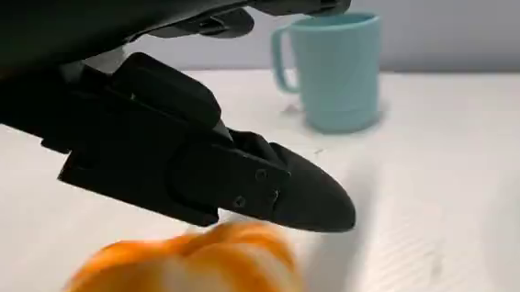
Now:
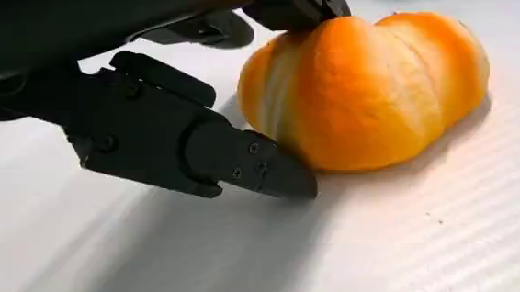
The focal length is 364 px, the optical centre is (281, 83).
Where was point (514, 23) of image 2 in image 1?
[416, 180]
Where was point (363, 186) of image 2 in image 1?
out of view
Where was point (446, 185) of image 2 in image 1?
out of view
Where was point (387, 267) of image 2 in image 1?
out of view
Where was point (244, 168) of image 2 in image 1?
on the gripper
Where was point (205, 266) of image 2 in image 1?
out of view
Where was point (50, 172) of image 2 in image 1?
out of view
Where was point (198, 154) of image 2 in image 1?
on the gripper
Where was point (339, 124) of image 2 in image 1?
out of view
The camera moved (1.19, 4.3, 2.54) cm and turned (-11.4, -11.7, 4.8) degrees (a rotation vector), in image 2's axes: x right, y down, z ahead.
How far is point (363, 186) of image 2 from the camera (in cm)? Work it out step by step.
Match in image 1: out of view, so can't triangulate
Estimated depth: about 12.5 cm
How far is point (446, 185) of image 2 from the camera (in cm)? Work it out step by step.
Match in image 1: out of view, so can't triangulate
Estimated depth: about 11.6 cm
